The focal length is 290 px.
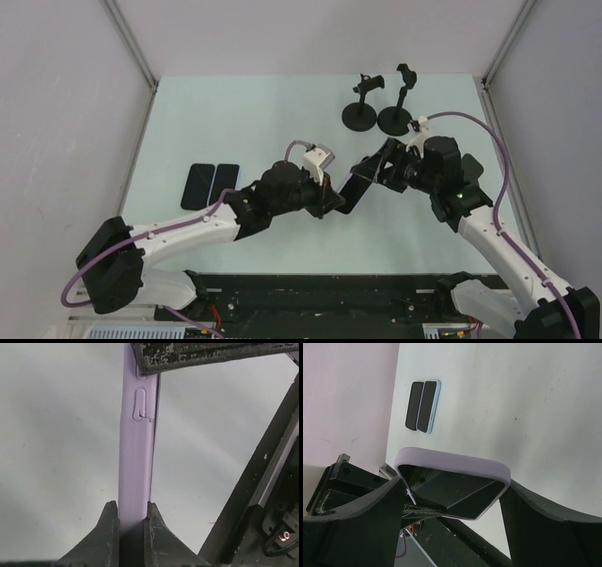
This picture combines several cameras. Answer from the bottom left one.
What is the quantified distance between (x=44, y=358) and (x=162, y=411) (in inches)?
6.27

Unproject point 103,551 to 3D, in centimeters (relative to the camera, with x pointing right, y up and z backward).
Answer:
(-1.4, -2.9, -8.6)

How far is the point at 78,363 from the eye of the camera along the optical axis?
36.0cm

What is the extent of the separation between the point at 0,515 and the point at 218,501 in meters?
0.258

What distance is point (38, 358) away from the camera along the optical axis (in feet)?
1.114

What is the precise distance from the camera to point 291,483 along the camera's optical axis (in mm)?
414

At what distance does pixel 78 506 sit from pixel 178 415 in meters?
0.185

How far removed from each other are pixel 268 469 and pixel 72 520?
0.957 feet

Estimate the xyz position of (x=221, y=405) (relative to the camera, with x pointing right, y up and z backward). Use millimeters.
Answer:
(106, 73, -437)

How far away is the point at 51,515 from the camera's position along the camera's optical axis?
11.31 inches

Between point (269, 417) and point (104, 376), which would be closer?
point (104, 376)

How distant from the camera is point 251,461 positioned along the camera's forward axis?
426mm

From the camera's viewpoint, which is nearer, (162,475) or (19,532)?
(19,532)

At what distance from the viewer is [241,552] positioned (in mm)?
357

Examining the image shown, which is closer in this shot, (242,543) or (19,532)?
(19,532)

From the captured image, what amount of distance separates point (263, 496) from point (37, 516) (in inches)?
11.46

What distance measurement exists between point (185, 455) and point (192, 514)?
0.253 feet

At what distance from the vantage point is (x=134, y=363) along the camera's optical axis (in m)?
0.107

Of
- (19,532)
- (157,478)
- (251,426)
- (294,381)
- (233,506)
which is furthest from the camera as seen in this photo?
(294,381)

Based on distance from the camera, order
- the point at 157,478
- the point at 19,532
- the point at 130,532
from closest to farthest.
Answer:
the point at 130,532, the point at 19,532, the point at 157,478

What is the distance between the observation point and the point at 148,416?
0.360ft

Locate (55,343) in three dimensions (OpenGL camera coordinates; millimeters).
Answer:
(-116, 137, -356)

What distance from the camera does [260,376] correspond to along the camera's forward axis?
497 mm
